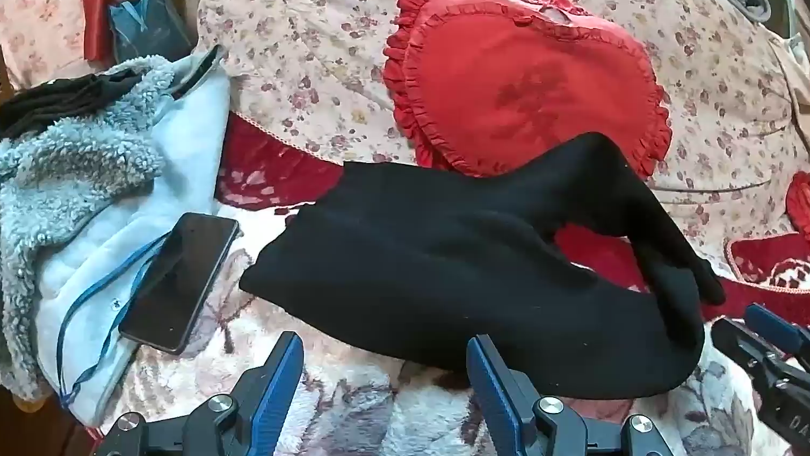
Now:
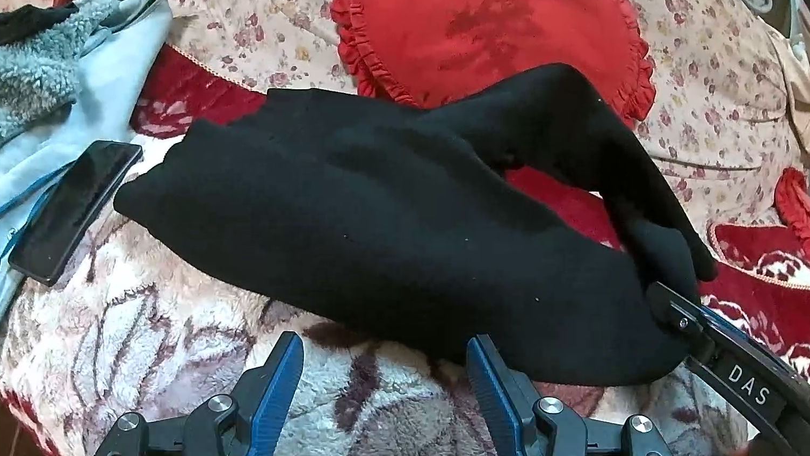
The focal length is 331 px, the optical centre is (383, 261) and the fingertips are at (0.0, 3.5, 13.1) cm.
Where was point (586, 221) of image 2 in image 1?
[617, 269]
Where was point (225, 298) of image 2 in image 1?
[373, 363]
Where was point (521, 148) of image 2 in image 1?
[565, 216]
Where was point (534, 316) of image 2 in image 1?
[576, 350]
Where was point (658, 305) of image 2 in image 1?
[673, 331]
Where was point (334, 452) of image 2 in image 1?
out of view
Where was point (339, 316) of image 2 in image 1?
[443, 365]
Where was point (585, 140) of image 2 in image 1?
[614, 202]
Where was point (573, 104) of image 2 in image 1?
[604, 170]
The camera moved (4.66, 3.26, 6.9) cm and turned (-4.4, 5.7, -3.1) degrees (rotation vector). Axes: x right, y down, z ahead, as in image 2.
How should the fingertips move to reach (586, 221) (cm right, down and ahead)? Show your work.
Match in image 1: (617, 269)
Lens distortion: too large to triangulate
Estimated depth ≈ 24.6 cm
Right of the camera ≈ 17.5 cm
Down from the camera ≈ -3.5 cm
From the fingertips = (right, down, depth) - fingertips = (17.5, -3.5, 24.6) - (0.0, 3.5, 13.1) = (17.5, -7.0, 11.5) cm
Would the fingertips close on that exact spot? no
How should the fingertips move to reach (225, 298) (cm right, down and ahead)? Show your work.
Match in image 1: (373, 363)
Lens distortion: too large to triangulate
Estimated depth ≈ 15.4 cm
Right of the camera ≈ -8.1 cm
Down from the camera ≈ 1.9 cm
From the fingertips = (right, down, depth) - fingertips = (-8.1, 1.9, 15.4) - (0.0, 3.5, 13.1) = (-8.1, -1.6, 2.3) cm
Would the fingertips close on that exact spot? no
